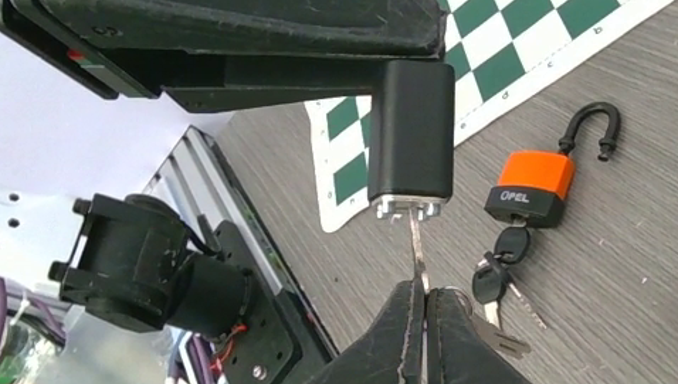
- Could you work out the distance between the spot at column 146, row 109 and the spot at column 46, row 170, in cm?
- Just about 12.8 centimeters.
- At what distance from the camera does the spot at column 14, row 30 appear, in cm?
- Close to 14.8 centimeters.
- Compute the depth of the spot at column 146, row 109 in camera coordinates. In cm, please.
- 75.9 centimeters, roughly.
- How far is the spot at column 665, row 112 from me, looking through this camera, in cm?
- I'd say 32.4 centimeters.
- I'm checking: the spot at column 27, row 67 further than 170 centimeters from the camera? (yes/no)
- No.
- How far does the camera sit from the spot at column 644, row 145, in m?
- About 0.325 meters from the camera.
